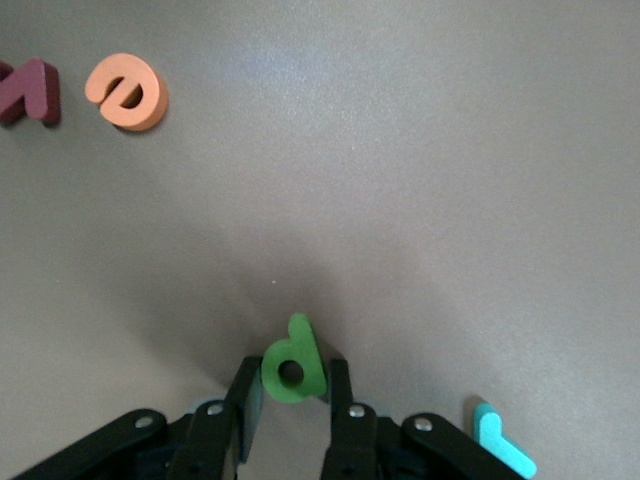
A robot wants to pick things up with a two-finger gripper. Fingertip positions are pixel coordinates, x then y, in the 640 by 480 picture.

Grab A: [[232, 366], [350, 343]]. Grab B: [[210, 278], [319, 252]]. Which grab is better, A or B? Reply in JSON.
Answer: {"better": "A", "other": "misses"}

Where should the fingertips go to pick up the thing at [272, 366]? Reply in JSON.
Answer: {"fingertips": [[235, 370], [346, 342]]}

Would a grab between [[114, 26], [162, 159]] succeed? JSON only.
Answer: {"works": true}

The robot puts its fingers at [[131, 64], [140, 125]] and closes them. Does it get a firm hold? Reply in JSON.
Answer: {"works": false, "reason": "too_narrow"}

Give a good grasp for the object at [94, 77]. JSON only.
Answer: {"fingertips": [[103, 149], [162, 38]]}

